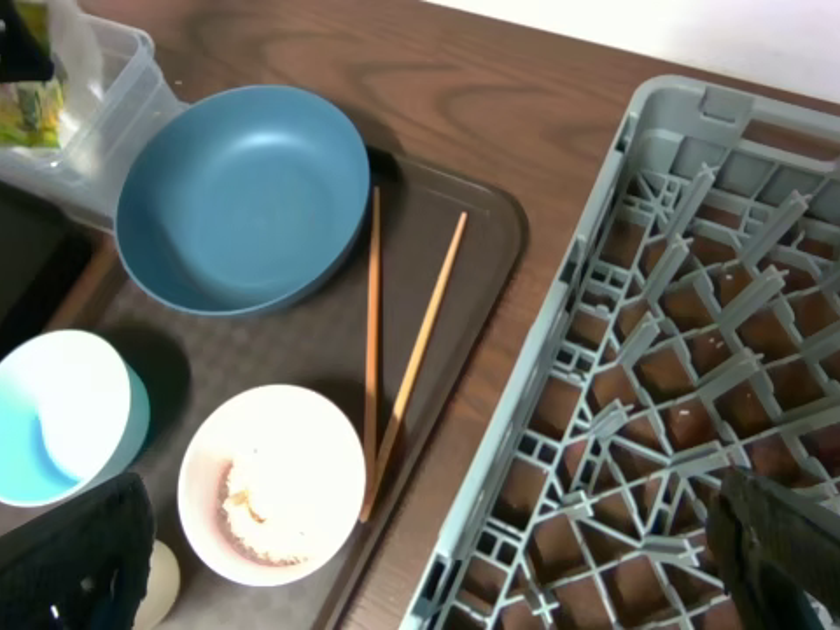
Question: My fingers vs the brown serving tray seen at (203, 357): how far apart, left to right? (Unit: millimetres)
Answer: 170 mm left

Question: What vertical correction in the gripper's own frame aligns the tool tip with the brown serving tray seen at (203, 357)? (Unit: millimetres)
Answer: 142 mm down

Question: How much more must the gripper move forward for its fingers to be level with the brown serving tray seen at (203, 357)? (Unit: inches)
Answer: 12 in

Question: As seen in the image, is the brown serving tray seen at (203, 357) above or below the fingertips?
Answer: above

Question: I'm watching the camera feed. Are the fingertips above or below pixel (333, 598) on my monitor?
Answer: above

